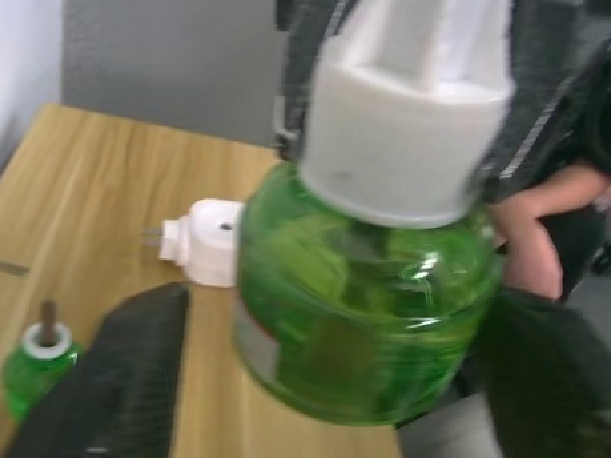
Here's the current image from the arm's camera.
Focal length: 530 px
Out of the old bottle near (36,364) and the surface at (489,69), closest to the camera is the surface at (489,69).
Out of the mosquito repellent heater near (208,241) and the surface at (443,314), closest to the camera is the surface at (443,314).
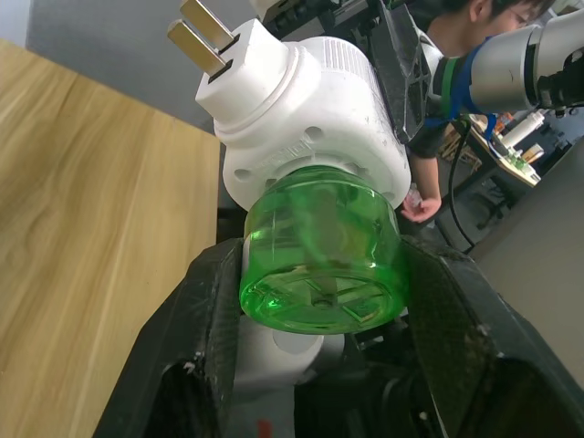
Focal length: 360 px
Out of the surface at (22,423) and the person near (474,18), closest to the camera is the surface at (22,423).
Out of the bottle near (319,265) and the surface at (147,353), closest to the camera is the surface at (147,353).
